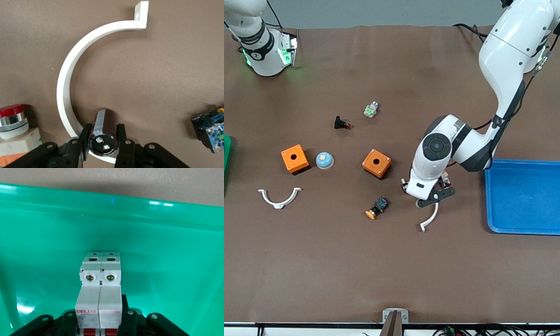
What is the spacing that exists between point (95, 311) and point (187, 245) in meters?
0.116

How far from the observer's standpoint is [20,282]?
18.1 centimetres

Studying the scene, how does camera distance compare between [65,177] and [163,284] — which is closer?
[65,177]

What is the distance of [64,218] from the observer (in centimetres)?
14.0

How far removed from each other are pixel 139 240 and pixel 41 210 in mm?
106

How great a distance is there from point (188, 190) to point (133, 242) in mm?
72

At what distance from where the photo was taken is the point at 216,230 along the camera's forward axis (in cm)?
13.5

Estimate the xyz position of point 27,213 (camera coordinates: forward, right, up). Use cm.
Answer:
(14.0, -8.9, 4.0)

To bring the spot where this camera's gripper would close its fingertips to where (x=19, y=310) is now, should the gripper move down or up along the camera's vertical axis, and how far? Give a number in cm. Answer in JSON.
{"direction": "down", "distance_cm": 3.1}

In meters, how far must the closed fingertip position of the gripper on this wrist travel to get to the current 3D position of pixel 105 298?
0.055

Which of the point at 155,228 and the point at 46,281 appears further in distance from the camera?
the point at 46,281

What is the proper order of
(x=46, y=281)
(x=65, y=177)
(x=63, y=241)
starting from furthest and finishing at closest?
(x=46, y=281)
(x=63, y=241)
(x=65, y=177)

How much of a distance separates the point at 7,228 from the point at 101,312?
0.137 m

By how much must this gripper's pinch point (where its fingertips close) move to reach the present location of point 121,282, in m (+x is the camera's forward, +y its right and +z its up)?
(0.008, 0.022, 0.022)

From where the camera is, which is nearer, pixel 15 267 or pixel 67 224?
pixel 67 224

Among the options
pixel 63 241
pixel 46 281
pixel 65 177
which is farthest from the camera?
pixel 46 281

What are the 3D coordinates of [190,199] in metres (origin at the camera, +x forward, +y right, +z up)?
(0.128, 0.074, 0.051)

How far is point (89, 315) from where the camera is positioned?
0.355 ft

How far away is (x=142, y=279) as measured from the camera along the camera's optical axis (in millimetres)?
169

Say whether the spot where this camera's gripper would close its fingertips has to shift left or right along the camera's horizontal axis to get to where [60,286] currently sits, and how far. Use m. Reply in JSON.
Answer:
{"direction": "left", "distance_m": 0.060}

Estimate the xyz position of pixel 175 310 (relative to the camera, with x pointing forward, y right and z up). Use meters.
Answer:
(0.190, 0.089, -0.083)

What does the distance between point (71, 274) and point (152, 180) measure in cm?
13.7

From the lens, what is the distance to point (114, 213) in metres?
0.120

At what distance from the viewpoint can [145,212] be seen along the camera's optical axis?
0.119 m

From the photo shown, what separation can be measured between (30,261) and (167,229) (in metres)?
0.165

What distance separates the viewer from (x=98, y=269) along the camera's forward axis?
0.405 feet

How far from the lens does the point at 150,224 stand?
0.138m
